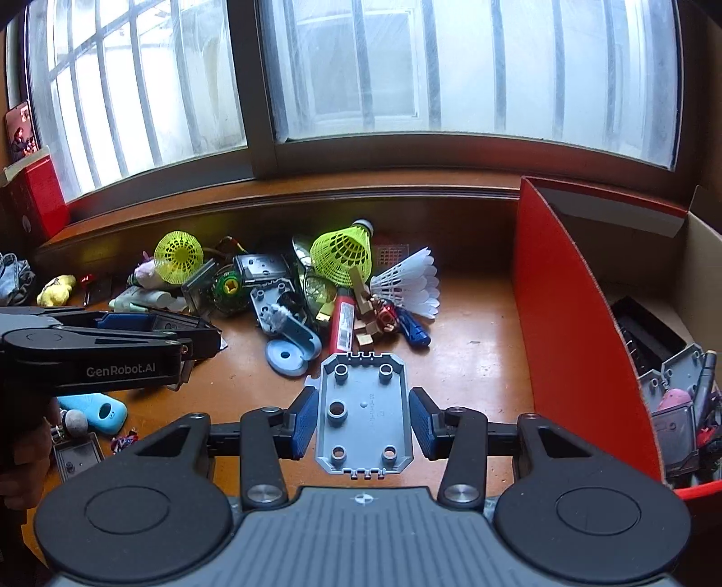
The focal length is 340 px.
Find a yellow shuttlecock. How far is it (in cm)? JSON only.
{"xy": [179, 251], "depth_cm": 36.0}
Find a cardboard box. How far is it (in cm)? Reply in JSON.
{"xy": [587, 247], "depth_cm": 32.0}
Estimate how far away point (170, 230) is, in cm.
40.5
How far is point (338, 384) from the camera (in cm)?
15.0
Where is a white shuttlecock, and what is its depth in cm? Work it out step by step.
Position in the image: (409, 284)
Endpoints: (396, 264), (426, 317)
Size in the image = √((426 - 396)² + (317 - 264)²) = 61 px
Real size ≈ 5.6 cm
Distance from the camera = focal length × real size / size in the image = 340 × 5.6 / 61 = 31.2 cm
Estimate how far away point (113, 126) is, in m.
0.52
